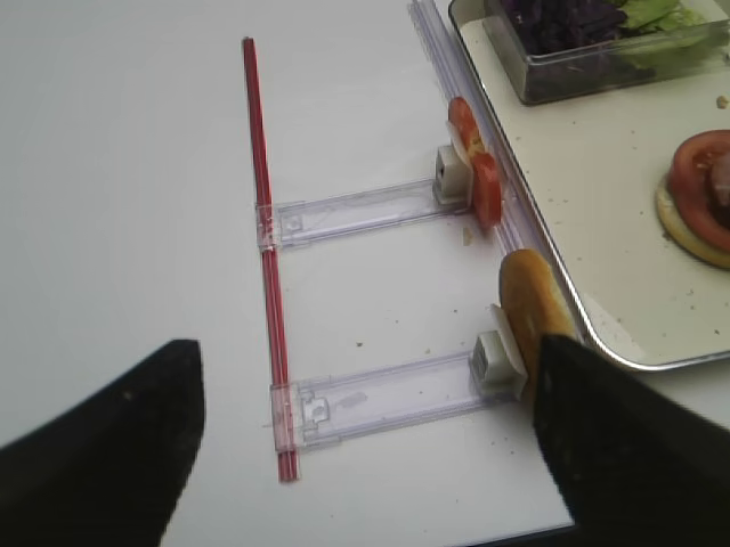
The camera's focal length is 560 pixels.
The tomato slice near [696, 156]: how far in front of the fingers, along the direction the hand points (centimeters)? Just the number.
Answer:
26.6
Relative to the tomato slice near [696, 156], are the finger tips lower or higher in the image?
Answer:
lower
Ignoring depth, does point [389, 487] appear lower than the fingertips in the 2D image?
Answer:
yes
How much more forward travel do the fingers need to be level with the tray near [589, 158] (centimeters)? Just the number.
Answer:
30.8
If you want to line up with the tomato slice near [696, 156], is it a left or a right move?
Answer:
right
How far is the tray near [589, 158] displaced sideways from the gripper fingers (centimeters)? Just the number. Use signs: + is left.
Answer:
-16.8
